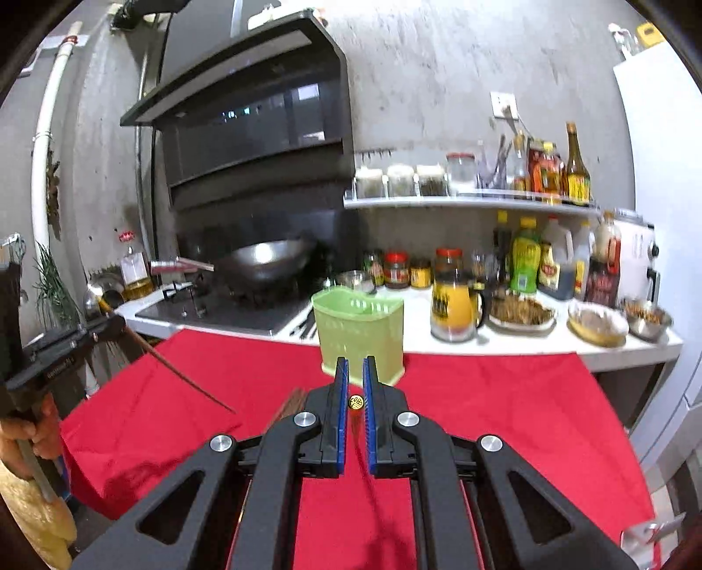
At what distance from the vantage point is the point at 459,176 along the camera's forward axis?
0.669 m

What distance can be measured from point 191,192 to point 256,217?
0.381 m

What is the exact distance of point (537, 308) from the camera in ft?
1.875

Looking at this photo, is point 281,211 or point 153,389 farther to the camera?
point 281,211

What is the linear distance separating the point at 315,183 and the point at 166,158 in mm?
789

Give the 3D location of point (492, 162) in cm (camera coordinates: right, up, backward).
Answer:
(39.2, 38.8, -62.0)

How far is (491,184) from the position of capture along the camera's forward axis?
651 mm

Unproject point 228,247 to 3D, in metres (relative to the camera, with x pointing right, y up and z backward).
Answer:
(-0.535, 0.221, -1.051)

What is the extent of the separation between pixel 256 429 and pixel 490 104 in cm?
103.7

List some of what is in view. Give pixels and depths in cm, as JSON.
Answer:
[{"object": "green slotted holder", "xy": [360, 333], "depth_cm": 39.4}, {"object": "yellow mug", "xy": [456, 307], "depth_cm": 49.8}]

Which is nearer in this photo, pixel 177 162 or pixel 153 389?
pixel 153 389

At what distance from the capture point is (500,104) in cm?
60.0

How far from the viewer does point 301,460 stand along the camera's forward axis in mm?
63

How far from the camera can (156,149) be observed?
984 mm

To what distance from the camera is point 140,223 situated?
104.1 centimetres

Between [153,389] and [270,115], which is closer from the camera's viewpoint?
[153,389]

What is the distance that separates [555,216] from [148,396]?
116.6 centimetres

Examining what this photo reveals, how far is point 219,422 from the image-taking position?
352mm
